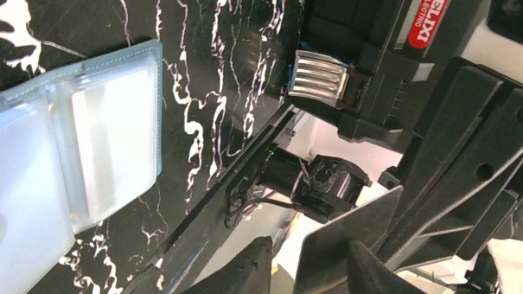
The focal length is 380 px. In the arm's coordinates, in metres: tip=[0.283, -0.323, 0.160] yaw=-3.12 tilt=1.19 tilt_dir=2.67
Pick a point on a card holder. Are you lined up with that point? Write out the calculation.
Card holder: at (58, 138)
Going straight down, the gripper lands at: (37, 115)
Offset right in the picture ≈ -0.003 m
Offset up in the picture ≈ -0.019 m
Picture right, in the arm's axes = (cos(yaw), sin(yaw)) = (cos(-3.12), sin(-3.12)) = (-1.000, -0.022)
Picture up, in the arm's axes = (-sin(yaw), cos(yaw)) = (0.022, -1.000)
Move = offset right × picture right + offset up × picture up = -0.003 × (-1.000, -0.022) + (-0.019) × (0.022, -1.000) = (0.003, 0.019) m
New position = tip + move = (0.283, -0.323) + (0.003, 0.019) = (0.286, -0.304) m
Distance to move = √(0.003² + 0.019²) = 0.019 m
Lined up (within 0.02 m)? 0.019 < 0.02, so yes
